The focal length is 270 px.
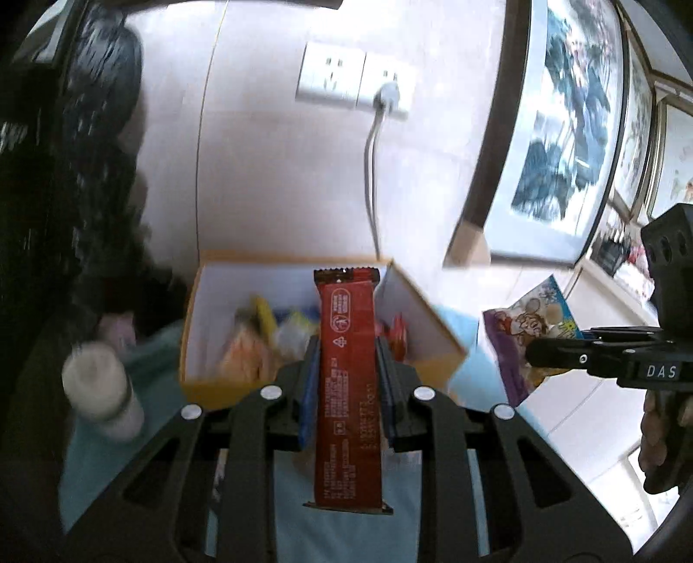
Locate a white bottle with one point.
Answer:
(104, 394)

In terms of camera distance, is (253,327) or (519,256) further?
(519,256)

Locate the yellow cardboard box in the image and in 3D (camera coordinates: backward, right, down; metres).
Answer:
(225, 390), at (-0.204, -0.107, 0.102)

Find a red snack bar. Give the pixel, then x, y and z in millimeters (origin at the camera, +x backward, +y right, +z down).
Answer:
(349,390), at (-99, 1, 45)

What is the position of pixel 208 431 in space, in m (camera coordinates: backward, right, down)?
(-0.061, -0.040, 0.046)

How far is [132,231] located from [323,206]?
0.287 metres

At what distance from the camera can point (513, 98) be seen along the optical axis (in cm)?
32.5

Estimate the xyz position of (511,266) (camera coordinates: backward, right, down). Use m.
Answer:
(-0.623, 0.448, -0.025)

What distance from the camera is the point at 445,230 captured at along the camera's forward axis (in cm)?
49.5

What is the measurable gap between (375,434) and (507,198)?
0.527 meters

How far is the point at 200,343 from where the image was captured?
302 mm

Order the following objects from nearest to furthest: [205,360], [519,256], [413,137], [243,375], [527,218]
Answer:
[243,375] < [205,360] < [413,137] < [527,218] < [519,256]

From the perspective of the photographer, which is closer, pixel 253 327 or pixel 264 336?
pixel 264 336

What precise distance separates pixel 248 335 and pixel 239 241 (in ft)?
0.512

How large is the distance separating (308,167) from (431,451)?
14.88 inches

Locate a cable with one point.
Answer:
(373,130)

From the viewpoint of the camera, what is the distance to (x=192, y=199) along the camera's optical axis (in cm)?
33.8

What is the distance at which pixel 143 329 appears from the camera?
331 millimetres

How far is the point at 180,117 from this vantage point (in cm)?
26.6

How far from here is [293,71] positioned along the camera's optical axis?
27.8 centimetres

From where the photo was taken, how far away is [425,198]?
1.463 feet
